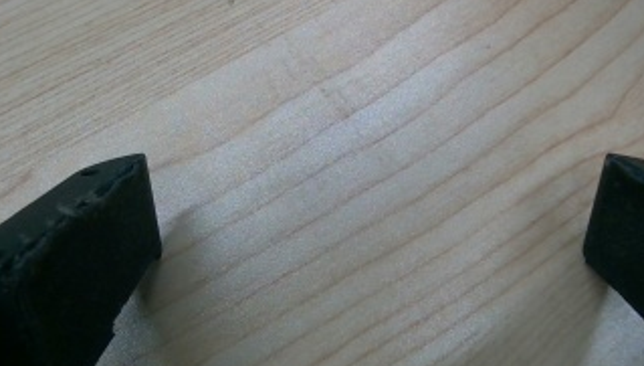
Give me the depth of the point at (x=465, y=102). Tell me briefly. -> The depth of the point at (x=465, y=102) is 4.3 inches.
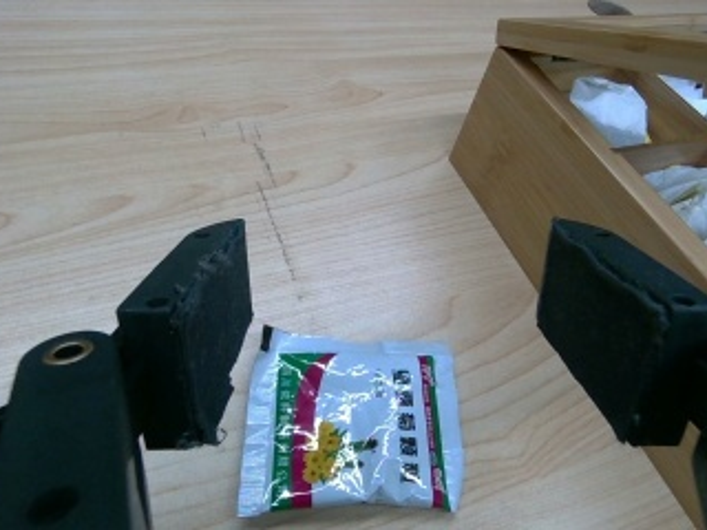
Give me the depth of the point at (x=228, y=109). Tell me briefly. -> The depth of the point at (x=228, y=109) is 11.2 inches.
